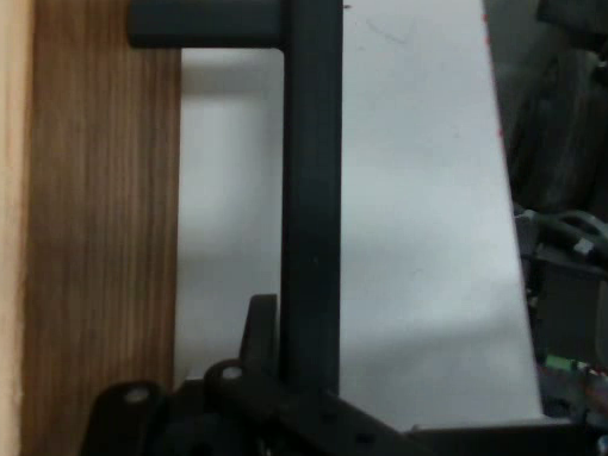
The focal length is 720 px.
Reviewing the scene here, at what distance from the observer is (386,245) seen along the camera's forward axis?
236 mm

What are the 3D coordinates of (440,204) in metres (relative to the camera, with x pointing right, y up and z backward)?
(0.045, 0.008, -0.235)

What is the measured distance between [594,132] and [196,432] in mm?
531

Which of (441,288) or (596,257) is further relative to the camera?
(596,257)

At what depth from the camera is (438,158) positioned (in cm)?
23.6

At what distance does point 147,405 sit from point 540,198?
1.753 feet

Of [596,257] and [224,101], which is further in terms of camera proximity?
[596,257]

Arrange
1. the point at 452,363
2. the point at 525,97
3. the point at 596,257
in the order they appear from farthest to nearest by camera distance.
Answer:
the point at 525,97 → the point at 596,257 → the point at 452,363

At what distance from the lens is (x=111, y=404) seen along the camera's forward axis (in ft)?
0.409

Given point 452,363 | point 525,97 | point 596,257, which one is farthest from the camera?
point 525,97

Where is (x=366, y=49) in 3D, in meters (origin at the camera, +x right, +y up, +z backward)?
(0.021, 0.060, -0.241)

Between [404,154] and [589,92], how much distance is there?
0.398m

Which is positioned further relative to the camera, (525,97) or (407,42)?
(525,97)

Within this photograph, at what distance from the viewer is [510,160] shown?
26.24 inches

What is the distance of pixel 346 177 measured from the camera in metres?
0.239

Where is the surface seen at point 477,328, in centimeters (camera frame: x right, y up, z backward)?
(5.6, -3.2, -23.1)

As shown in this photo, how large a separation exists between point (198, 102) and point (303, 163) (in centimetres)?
8.8

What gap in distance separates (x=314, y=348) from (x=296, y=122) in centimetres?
5.3

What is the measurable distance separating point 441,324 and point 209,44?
0.114m

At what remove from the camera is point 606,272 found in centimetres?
58.1

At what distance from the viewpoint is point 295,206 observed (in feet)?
0.550

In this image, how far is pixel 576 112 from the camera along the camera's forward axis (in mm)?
577

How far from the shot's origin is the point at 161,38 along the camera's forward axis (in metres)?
0.191
